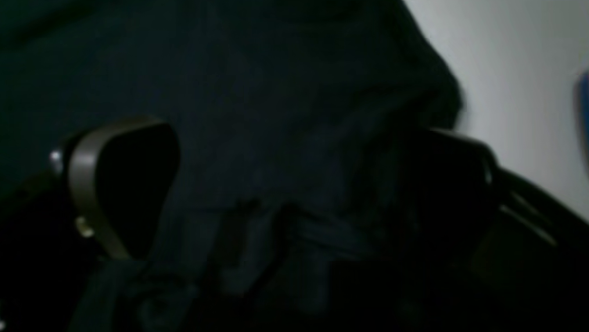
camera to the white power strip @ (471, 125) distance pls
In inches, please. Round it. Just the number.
can't see any white power strip
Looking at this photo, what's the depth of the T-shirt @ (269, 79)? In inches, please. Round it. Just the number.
10
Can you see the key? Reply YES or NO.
NO
